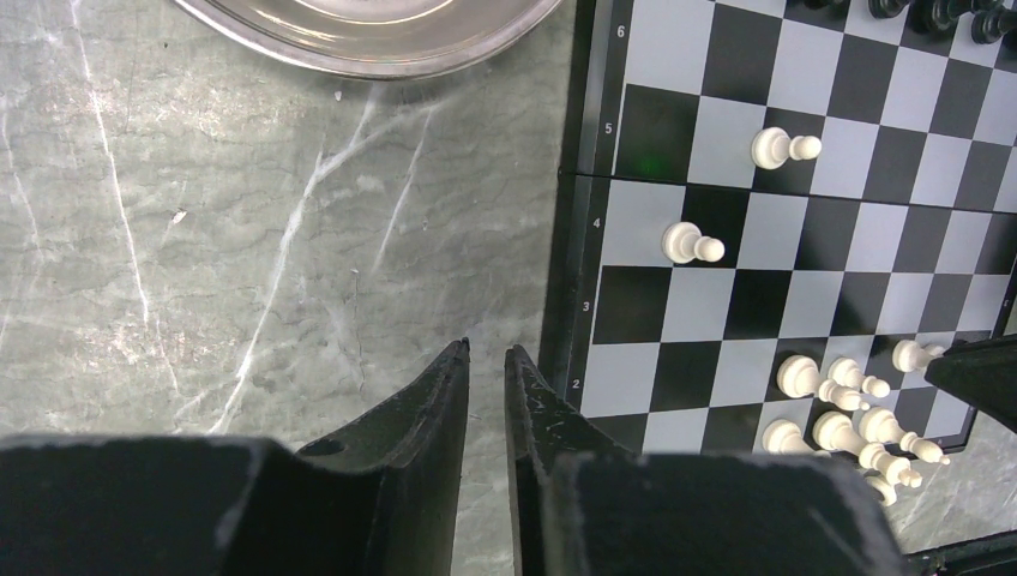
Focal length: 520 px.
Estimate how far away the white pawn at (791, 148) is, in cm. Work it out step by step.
True span: about 2.4 cm
Endpoints: (752, 148), (820, 148)
Apparent span = 820 - 752 = 68 px
Depth = focal length * true span / apparent span = 520 * 2.4 / 68 = 18.4 cm
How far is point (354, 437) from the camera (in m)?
0.079
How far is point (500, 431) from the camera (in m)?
0.218
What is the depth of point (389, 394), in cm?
19.7
